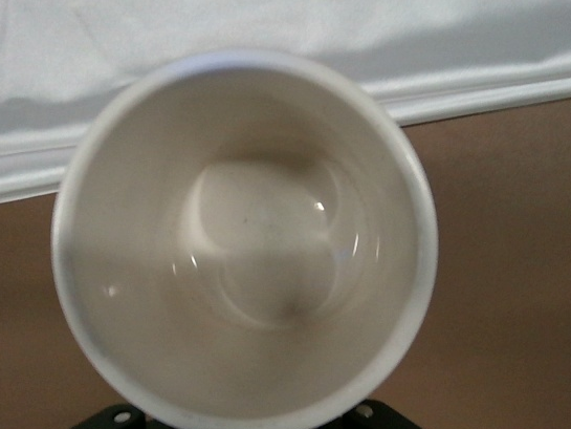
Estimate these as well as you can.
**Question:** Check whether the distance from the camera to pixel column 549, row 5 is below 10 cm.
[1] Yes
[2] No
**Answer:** [2] No

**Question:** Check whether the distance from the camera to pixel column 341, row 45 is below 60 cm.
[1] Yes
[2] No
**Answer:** [1] Yes

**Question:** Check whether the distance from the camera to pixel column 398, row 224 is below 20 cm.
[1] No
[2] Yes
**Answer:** [2] Yes

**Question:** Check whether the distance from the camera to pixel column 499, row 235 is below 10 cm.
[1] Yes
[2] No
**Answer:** [2] No

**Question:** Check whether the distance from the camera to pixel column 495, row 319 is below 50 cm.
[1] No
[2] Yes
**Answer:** [2] Yes

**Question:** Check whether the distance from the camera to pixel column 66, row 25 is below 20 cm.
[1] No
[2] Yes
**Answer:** [1] No

